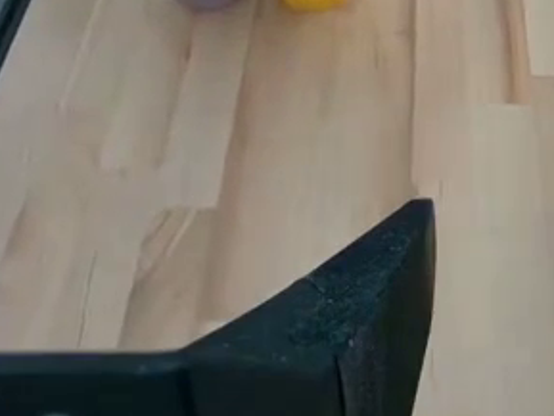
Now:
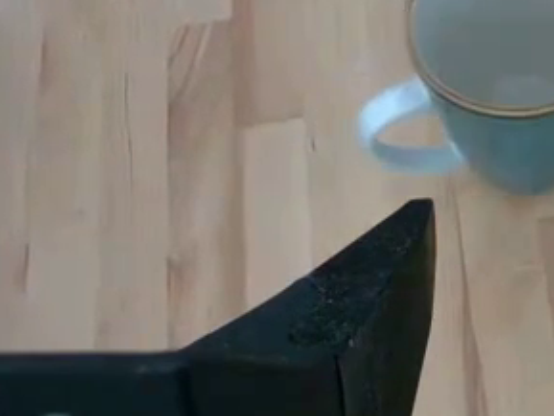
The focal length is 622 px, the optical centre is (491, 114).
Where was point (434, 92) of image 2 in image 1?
hidden
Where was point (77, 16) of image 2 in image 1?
[64, 185]
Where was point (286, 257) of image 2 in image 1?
out of view
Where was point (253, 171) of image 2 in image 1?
hidden
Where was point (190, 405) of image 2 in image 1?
on the gripper
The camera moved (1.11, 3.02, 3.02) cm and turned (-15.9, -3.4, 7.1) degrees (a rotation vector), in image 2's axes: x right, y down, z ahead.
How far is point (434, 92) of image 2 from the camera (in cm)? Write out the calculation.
Same point in image 1: hidden, so can't triangulate
Depth ≈ 26.0 cm
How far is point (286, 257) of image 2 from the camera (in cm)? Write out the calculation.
Same point in image 1: out of view, so can't triangulate
Depth ≈ 37.9 cm
